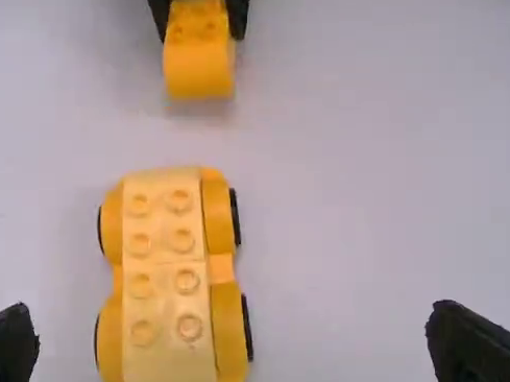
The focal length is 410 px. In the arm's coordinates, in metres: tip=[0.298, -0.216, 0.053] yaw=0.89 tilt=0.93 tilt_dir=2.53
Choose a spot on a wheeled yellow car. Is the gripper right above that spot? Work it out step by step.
Wheeled yellow car: at (168, 288)
Going straight down, the gripper lands at: (248, 346)
Offset right in the picture ~ -0.029 m
Offset up in the picture ~ 0.019 m
Picture right, in the arm's axes = (cos(yaw), sin(yaw)) = (cos(0.89), sin(0.89)) = (0.629, 0.777)
Picture up, in the arm's axes = (-sin(yaw), cos(yaw)) = (-0.777, 0.629)
Move = offset right * picture right + offset up * picture up = -0.029 * (0.629, 0.777) + 0.019 * (-0.777, 0.629) = (-0.033, -0.011) m
Goal = tip + move = (0.298, -0.216) + (-0.033, -0.011) = (0.265, -0.227) m
Length of the move = sqrt((-0.033)**2 + (-0.011)**2) = 0.035 m
Lined up (within 0.02 m)? 0.035 >= 0.02, so no
